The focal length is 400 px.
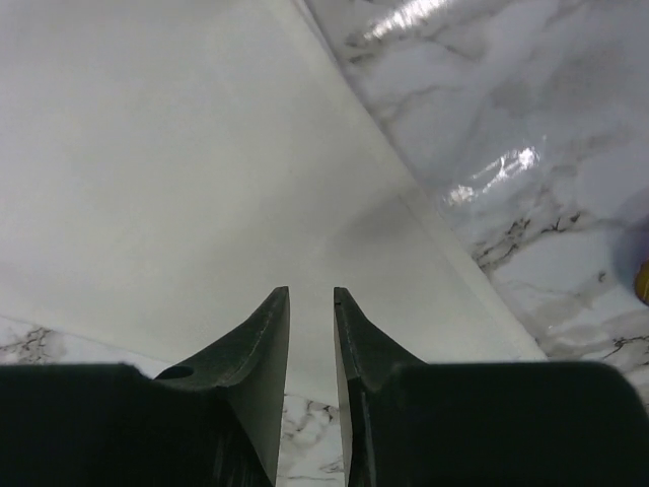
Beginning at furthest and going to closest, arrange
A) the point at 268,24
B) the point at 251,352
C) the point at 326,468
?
the point at 326,468 → the point at 268,24 → the point at 251,352

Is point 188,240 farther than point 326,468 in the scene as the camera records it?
No

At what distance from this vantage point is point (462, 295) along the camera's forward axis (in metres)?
0.180

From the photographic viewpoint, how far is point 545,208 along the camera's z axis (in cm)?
16.0

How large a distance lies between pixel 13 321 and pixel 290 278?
174 millimetres

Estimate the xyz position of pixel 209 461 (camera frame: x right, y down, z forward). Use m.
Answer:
(-0.018, 0.033, 0.060)

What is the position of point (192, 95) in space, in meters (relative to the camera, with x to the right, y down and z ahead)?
(-0.055, -0.061, 0.161)

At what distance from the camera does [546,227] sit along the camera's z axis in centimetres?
16.3

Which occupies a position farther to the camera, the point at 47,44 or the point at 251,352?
the point at 47,44

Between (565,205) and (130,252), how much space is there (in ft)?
0.651

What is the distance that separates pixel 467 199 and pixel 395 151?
0.036 m

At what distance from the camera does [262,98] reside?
0.158 meters

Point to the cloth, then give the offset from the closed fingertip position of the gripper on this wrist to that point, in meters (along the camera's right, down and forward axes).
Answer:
(153, 152), offset (-0.070, -0.060, 0.025)

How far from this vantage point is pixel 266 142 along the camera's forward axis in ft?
0.540

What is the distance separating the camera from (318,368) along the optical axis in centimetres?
21.0

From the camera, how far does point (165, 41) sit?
0.506 feet

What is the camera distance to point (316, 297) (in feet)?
0.629

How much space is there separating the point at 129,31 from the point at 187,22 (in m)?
0.025
